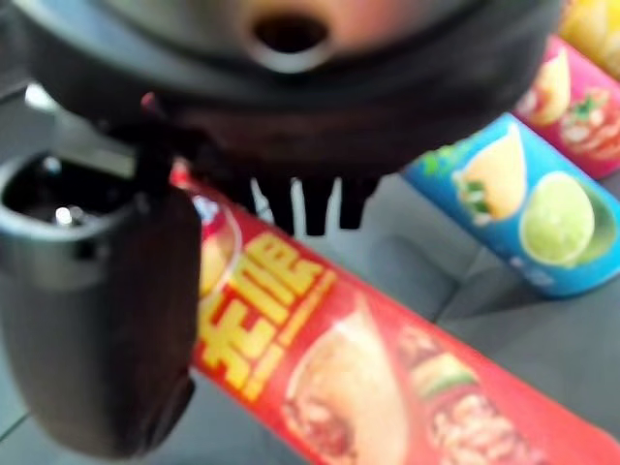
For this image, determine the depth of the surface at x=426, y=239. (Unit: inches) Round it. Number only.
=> 13
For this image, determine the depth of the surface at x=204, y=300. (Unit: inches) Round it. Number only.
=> 4
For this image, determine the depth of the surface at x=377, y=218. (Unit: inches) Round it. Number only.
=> 13
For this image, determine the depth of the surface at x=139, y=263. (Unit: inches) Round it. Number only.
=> 3
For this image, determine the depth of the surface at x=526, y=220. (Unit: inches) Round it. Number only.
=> 7
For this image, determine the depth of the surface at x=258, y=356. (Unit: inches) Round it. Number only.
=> 4
